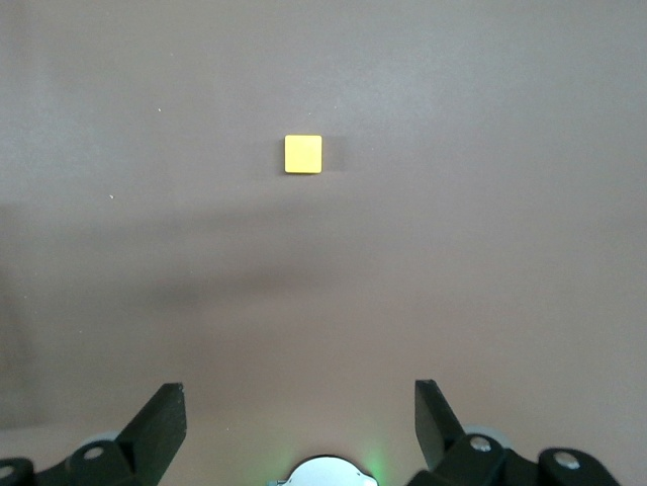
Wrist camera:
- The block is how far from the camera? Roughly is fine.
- 55 cm.
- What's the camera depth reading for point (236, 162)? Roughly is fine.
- 58 cm.
